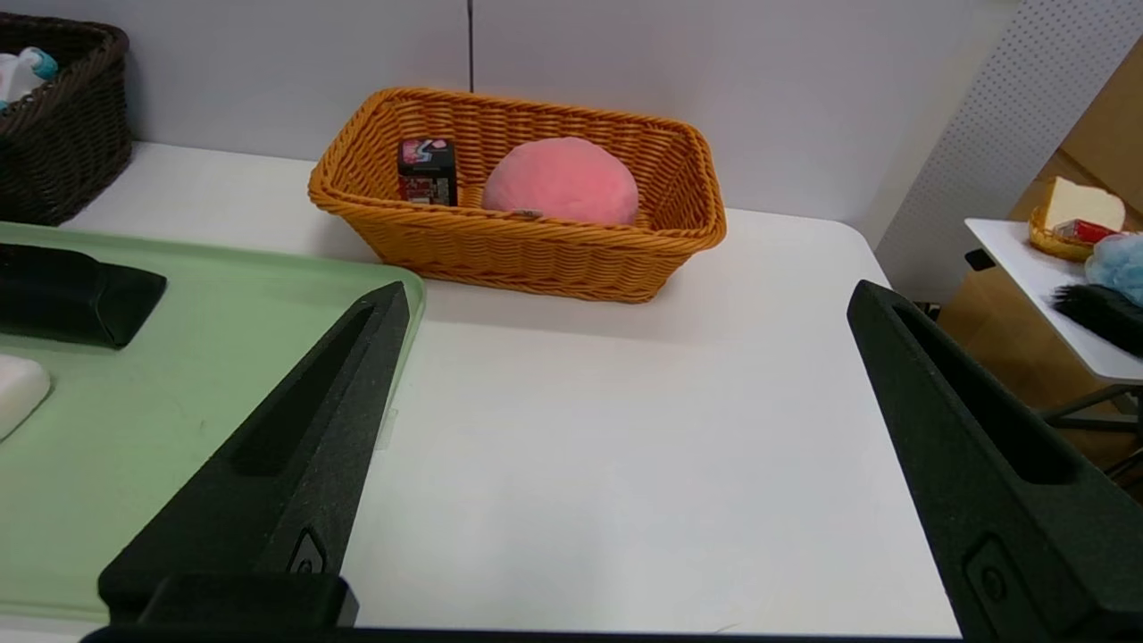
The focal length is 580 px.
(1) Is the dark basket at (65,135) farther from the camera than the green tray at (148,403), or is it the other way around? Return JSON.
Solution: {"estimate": "dark basket"}
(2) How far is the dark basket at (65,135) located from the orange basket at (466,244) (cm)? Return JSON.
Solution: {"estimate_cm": 33.3}
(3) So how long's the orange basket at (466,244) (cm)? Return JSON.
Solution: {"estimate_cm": 28.9}
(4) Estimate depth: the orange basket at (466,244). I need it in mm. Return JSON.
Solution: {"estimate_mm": 410}
